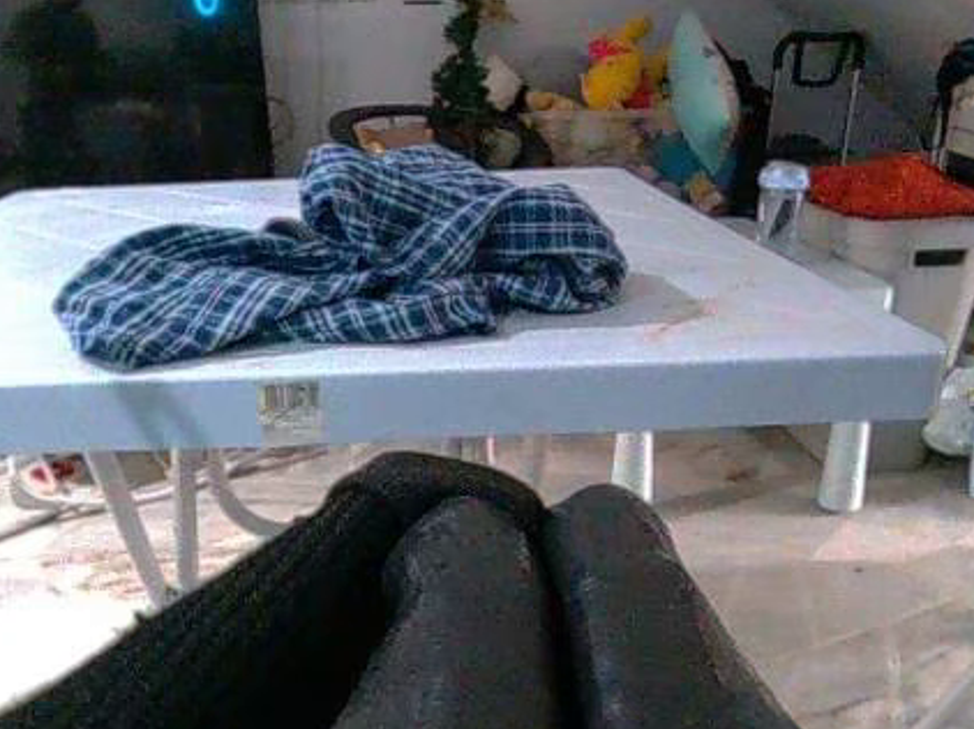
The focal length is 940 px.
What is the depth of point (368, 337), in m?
0.548
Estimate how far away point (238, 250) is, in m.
0.585
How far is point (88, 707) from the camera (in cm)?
7.1
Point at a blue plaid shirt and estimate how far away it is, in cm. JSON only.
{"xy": [416, 245], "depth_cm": 57.4}
